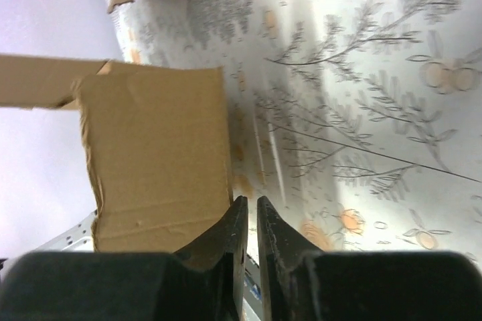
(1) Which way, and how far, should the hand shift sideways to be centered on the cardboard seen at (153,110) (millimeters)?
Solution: left by 51 mm
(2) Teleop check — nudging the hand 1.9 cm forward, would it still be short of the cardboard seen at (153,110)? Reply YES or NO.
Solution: YES
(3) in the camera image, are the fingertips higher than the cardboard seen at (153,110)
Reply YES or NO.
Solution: NO
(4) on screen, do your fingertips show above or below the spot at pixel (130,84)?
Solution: below
